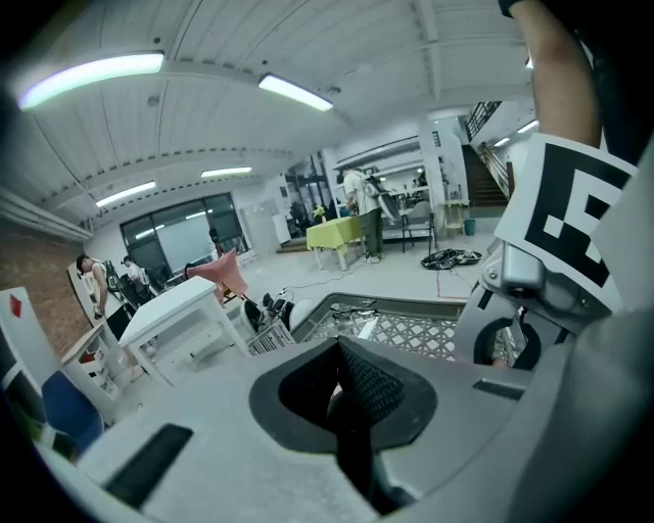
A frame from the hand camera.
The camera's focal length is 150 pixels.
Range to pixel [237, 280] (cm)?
177cm
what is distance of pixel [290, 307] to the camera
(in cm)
115cm
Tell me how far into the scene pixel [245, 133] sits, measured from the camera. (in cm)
214cm
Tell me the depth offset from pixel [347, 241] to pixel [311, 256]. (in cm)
140cm
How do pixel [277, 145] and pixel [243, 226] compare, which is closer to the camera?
pixel [277, 145]
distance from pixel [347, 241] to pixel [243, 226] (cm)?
403cm
